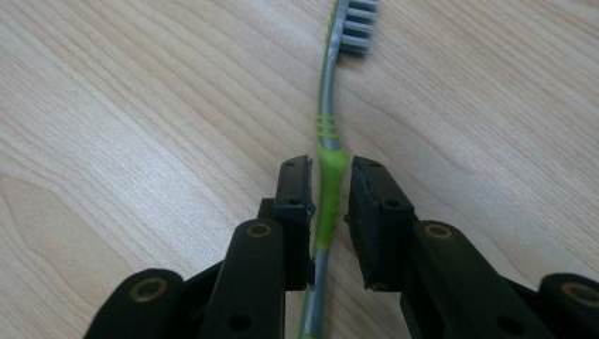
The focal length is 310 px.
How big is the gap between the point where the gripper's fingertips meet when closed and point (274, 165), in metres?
0.03

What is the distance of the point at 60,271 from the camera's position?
0.407 feet

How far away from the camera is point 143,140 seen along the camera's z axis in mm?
128

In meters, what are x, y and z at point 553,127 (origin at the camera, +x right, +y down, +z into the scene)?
(0.105, -0.017, 0.126)

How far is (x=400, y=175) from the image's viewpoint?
0.12 metres

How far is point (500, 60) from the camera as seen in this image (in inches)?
5.06

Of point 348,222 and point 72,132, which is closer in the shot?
point 348,222

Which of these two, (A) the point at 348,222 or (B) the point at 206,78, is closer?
(A) the point at 348,222

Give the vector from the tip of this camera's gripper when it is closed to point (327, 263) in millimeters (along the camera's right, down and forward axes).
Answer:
(2, 31, 9)

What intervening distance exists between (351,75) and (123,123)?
0.321ft

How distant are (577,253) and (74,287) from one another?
20.3 cm

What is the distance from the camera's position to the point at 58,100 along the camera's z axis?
0.13 metres

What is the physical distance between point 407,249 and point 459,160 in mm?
68

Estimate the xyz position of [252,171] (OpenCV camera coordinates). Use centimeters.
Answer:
(-1.9, 0.1, 12.6)

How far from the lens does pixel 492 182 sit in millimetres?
125

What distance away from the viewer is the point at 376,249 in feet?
0.25

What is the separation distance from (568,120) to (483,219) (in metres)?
0.06

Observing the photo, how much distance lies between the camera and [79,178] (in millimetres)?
127

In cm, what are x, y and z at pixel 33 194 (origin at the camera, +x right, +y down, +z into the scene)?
(-11.1, 1.0, 12.7)

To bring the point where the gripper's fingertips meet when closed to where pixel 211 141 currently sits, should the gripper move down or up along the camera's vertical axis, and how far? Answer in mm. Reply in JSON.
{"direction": "up", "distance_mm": 18}

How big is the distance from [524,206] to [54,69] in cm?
20.5

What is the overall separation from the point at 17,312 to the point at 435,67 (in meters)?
0.20

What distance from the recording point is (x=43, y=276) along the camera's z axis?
0.12 m

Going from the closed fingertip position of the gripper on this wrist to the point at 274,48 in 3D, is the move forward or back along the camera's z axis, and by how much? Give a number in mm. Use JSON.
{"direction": "forward", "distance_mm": 18}
